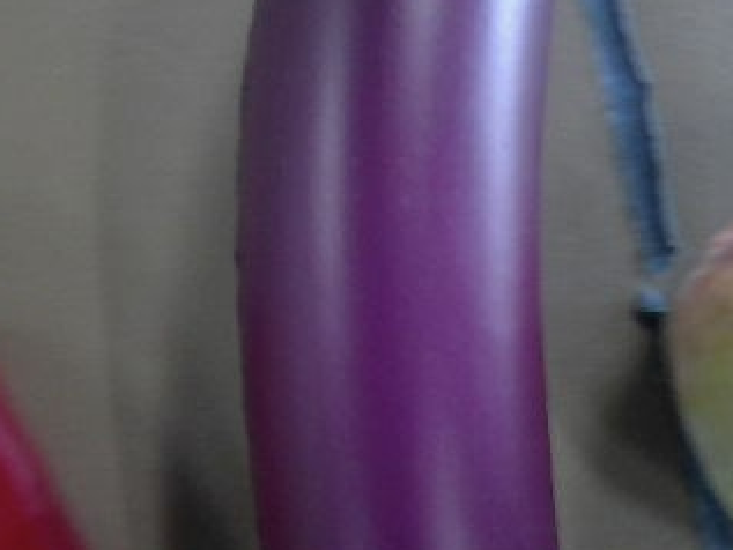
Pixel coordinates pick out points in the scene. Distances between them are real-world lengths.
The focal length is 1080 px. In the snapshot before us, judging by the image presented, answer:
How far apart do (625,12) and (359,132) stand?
100 mm

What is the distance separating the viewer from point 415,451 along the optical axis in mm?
123

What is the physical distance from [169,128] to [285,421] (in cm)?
7.9

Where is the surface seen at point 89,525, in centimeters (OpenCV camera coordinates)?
(-4.7, 4.2, 17.9)

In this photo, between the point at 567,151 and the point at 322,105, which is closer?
the point at 322,105

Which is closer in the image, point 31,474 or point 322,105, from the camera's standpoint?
point 322,105

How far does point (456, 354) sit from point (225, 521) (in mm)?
75

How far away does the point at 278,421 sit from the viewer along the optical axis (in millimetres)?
129

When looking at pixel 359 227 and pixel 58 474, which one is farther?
pixel 58 474

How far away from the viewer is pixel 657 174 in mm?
201

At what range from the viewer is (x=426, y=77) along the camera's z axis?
0.123m

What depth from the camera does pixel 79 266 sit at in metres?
0.184

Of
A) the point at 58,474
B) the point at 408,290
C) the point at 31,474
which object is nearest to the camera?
the point at 408,290

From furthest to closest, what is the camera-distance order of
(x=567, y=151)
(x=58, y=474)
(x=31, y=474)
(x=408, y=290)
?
(x=567, y=151) > (x=58, y=474) > (x=31, y=474) > (x=408, y=290)

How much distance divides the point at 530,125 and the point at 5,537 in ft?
0.304

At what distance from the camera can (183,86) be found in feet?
0.627

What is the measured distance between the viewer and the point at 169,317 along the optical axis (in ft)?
0.608

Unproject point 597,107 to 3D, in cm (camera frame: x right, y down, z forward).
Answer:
(4.3, -3.1, 20.1)

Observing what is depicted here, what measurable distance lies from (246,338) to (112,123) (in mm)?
70

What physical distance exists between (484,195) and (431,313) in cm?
1.5

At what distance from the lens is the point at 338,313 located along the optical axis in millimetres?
123

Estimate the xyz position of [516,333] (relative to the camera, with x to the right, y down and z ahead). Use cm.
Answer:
(1.8, 0.7, 12.8)

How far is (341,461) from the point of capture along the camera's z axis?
0.124m
